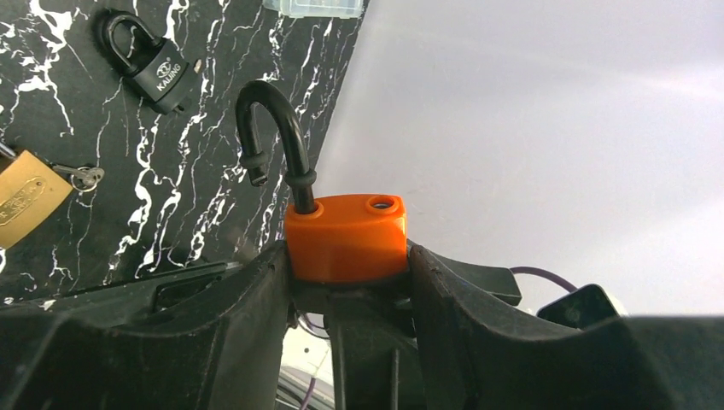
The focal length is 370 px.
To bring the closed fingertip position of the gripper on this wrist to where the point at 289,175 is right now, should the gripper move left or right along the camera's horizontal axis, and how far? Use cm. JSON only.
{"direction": "left", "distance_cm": 1.9}

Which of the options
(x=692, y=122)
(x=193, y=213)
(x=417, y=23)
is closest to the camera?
(x=193, y=213)

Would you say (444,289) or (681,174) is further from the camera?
(681,174)

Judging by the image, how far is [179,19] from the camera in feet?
1.20

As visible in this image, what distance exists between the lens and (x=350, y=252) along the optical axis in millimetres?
126

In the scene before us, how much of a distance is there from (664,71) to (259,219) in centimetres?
70.0

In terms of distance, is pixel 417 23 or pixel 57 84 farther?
pixel 417 23

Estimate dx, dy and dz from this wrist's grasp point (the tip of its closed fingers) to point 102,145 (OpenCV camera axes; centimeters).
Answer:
(-23.3, -7.6, 19.0)

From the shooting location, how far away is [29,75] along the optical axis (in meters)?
0.27

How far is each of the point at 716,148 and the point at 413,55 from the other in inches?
20.18

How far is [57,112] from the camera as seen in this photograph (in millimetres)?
297

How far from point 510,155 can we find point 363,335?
618 millimetres

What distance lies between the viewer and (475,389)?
7.2 centimetres

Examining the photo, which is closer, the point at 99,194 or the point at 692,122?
the point at 99,194

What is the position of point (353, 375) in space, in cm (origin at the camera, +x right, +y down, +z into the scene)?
(-0.1, 6.6, 14.5)

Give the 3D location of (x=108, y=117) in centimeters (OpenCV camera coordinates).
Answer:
(-22.7, -8.4, 33.6)

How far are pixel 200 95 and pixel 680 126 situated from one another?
70.6 cm

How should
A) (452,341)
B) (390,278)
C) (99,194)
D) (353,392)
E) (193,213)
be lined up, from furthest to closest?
(193,213) → (99,194) → (353,392) → (390,278) → (452,341)

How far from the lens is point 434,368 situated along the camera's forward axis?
10.6cm

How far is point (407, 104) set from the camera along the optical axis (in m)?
0.73

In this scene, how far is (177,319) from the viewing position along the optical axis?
0.239 ft

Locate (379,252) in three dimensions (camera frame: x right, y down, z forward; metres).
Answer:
(0.008, 0.015, 0.126)

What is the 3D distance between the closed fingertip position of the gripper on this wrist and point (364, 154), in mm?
628

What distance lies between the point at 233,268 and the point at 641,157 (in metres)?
0.69

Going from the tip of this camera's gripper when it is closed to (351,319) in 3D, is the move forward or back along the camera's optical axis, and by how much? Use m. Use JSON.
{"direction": "back", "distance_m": 0.024}

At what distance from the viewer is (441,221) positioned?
2.328ft

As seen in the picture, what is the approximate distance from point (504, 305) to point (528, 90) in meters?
0.67
